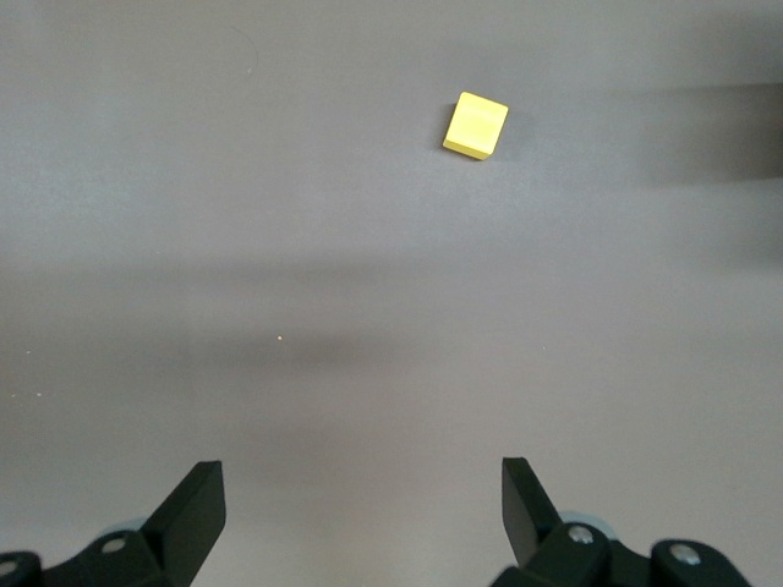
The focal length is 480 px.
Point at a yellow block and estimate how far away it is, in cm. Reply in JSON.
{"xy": [480, 116], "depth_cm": 47.5}
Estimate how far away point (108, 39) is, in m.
0.521
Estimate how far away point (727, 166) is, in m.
0.521
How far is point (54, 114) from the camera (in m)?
0.535
